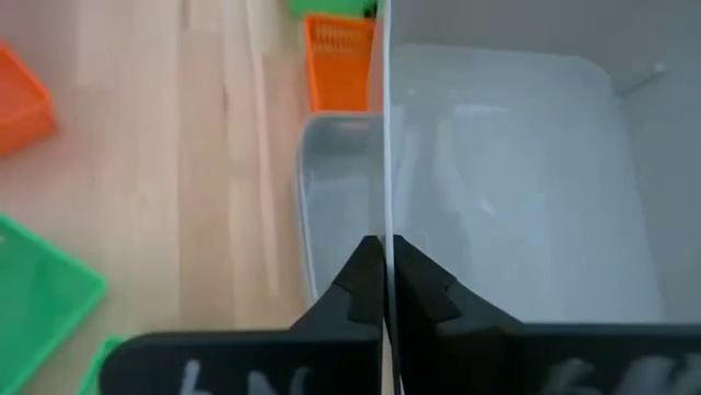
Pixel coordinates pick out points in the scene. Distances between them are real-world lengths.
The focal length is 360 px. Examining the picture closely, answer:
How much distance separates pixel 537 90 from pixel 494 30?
44 millimetres

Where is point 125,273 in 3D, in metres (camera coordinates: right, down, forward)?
(-0.197, 0.067, 0.307)

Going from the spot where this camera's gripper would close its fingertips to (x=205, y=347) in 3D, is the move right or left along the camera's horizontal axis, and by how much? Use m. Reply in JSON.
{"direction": "left", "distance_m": 0.025}

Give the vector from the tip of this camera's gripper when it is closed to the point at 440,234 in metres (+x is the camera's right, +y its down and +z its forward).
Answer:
(0.036, 0.001, 0.073)

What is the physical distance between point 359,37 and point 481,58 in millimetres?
249

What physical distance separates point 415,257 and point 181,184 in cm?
31.6

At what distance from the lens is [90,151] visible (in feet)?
1.09

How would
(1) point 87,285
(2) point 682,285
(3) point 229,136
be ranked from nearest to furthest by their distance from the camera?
1. (2) point 682,285
2. (1) point 87,285
3. (3) point 229,136

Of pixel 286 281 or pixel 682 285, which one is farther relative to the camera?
pixel 286 281

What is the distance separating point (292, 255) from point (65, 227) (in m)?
0.20

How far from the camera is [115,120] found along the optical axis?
34.7 cm

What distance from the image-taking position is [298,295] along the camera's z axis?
0.35m

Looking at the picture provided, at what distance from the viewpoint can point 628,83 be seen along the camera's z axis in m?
0.21

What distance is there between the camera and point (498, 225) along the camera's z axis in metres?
0.19

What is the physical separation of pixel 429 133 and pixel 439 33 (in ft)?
0.19

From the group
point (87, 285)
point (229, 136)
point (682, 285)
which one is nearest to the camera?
point (682, 285)

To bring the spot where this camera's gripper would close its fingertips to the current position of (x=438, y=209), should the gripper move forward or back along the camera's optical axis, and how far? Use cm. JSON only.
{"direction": "forward", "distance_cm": 7.6}

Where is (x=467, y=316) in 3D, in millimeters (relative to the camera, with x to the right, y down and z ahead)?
(20, 21, 61)

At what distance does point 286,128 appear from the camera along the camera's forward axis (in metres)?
0.40

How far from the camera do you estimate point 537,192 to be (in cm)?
19.5

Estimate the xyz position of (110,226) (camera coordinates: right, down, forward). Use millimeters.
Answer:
(-216, 27, 315)

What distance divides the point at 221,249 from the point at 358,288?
0.29 m

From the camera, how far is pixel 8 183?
30.4 cm

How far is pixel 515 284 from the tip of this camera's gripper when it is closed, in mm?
108

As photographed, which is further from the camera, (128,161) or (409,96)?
(128,161)

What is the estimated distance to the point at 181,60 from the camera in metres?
0.39
